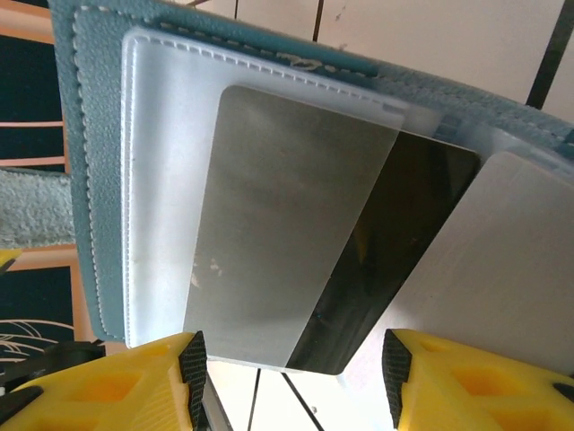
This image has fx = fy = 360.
Prompt: To widen the gap between the dark grey card at (296, 166) and the dark strip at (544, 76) by nudging only the dark strip, which side of the dark strip do you touch, right or left, in the camera's view?
Response: left

Prompt: If someone who confuses left with right were asked to point at the object on the right here, which would they point at, the dark strip or the dark grey card at (296, 166)?
Response: the dark grey card

